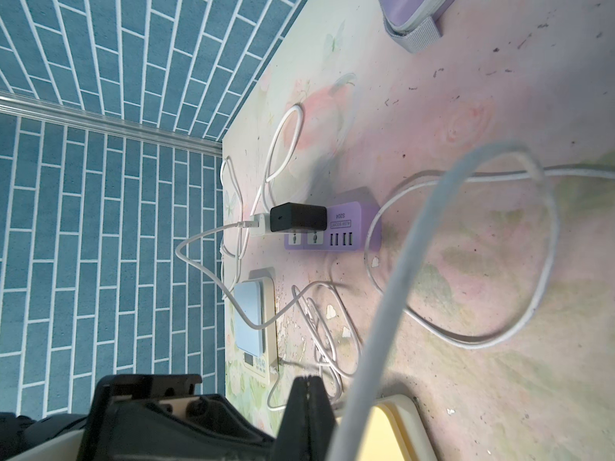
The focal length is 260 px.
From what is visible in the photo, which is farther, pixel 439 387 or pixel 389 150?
pixel 389 150

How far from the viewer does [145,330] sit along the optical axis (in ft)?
2.190

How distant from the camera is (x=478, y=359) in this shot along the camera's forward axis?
0.197 metres

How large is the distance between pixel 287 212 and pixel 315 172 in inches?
4.83

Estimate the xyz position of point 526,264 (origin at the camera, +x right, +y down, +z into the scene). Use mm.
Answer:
(148, 22, 178)

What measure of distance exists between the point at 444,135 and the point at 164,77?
0.600m

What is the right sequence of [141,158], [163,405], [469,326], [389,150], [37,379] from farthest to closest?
[141,158] → [37,379] → [389,150] → [469,326] → [163,405]

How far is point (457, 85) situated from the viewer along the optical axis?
0.224m

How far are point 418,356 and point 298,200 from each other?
267 millimetres

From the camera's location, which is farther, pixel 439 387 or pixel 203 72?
pixel 203 72

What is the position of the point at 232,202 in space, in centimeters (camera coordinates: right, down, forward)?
(-20.4, -6.9, 70.2)

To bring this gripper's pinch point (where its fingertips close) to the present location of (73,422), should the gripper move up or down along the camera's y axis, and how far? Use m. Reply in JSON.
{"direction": "down", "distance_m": 0.040}

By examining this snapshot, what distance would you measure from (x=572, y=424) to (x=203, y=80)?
729mm

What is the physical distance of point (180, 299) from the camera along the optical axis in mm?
728

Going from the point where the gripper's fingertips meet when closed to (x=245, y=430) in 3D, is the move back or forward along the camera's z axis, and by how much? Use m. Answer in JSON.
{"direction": "forward", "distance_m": 0.036}

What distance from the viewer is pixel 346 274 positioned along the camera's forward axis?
321 millimetres

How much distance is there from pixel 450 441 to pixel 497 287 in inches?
4.94

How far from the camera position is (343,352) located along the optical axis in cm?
31.8

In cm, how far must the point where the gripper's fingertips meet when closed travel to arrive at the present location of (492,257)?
17.4

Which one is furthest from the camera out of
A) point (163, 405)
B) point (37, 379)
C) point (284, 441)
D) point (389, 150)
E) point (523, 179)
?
point (37, 379)

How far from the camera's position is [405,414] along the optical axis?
0.224 meters

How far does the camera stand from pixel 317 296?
367 millimetres

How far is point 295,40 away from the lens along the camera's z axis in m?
0.458

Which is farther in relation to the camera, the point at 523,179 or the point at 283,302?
the point at 283,302

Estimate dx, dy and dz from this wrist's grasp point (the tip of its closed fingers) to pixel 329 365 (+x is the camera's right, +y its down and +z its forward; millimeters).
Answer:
(30, 109, 237)

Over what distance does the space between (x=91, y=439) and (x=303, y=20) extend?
53.6 centimetres

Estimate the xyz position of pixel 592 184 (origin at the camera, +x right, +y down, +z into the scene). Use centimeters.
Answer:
(16.6, -2.5, 15.6)
